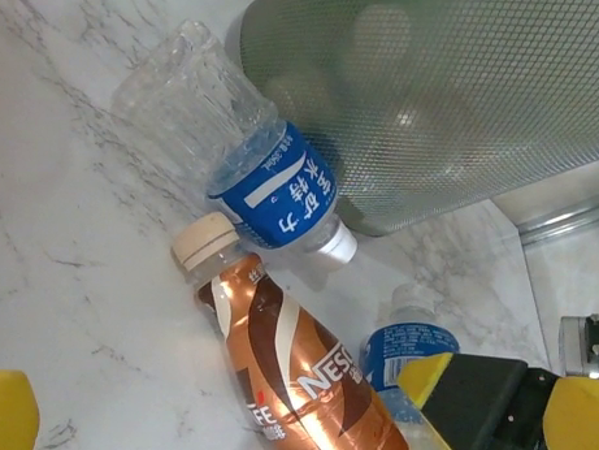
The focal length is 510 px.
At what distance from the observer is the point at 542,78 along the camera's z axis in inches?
10.03

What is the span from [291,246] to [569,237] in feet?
2.20

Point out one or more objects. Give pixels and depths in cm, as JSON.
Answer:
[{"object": "Pocari bottle", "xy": [404, 349], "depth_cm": 32.1}, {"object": "Nescafe bottle", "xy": [307, 388], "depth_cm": 23.2}]

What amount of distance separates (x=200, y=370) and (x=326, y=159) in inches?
5.98

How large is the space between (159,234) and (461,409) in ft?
0.58

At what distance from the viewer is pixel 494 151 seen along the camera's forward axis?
295 millimetres

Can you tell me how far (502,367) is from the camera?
9.99 inches

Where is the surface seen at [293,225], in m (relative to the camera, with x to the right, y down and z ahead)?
(-0.004, 0.001, 0.276)

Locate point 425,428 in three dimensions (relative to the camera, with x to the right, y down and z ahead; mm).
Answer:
(74, 119, 295)

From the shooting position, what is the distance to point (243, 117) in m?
0.26

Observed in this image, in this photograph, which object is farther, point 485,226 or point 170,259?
point 485,226

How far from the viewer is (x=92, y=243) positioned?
0.754 feet

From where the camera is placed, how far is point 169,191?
0.28m

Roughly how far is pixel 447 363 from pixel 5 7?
284 millimetres

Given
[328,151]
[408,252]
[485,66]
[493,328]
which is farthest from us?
[493,328]

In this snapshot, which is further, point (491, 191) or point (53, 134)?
point (491, 191)

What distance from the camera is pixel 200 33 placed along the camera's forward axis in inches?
9.83

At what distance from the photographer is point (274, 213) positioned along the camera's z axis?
0.27 metres
